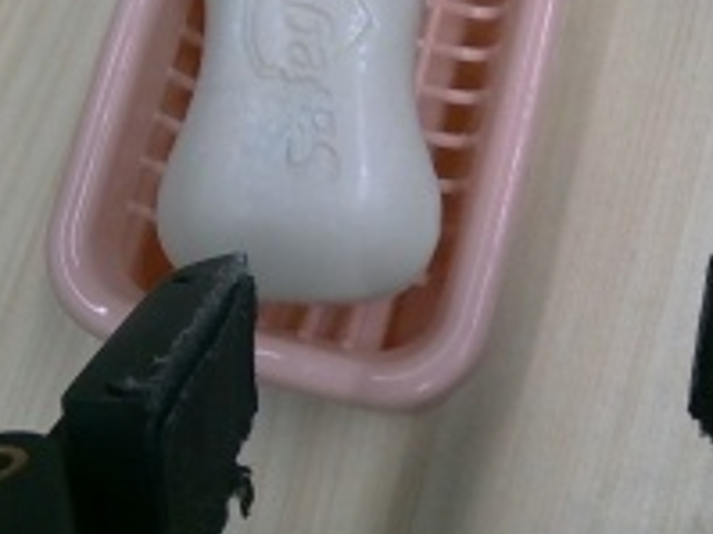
[INFO] the white soap bar at pixel (313, 62) / the spot at (252, 51) distance: 1 cm
[INFO] the spot at (678, 385) distance from lens: 16 cm
[INFO] the spot at (582, 424) → the spot at (678, 385) length: 2 cm
[INFO] the white soap bar at pixel (313, 62) depth from viewpoint: 13 cm
